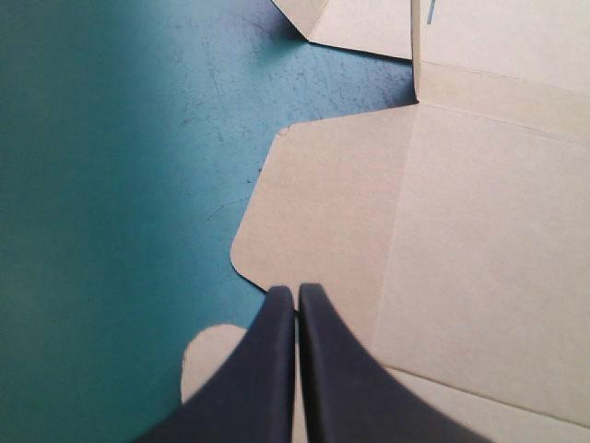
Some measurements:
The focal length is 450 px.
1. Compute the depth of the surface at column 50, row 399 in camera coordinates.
I'd say 23.7 centimetres.
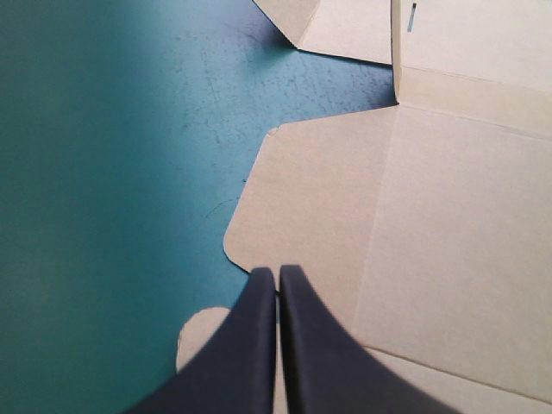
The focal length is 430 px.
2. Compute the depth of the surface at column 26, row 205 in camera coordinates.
I'd say 31.6 centimetres.
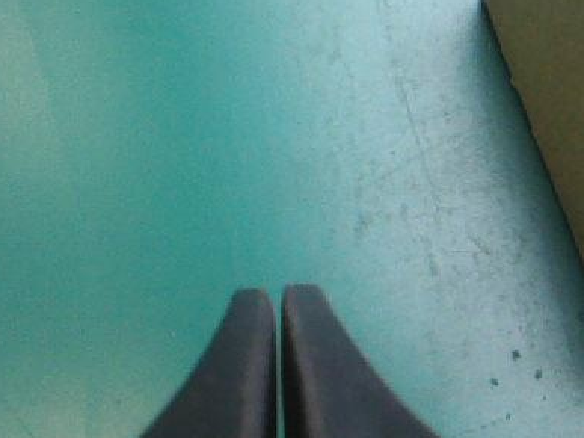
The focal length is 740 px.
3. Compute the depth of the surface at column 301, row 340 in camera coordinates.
I'd say 9.9 centimetres.
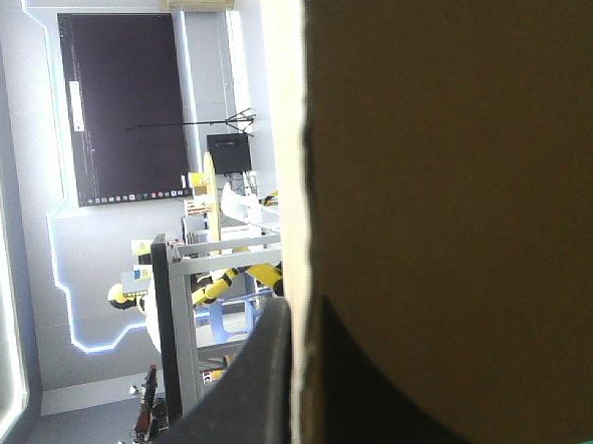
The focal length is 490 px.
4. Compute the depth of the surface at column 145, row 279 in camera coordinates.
I'd say 276.6 centimetres.
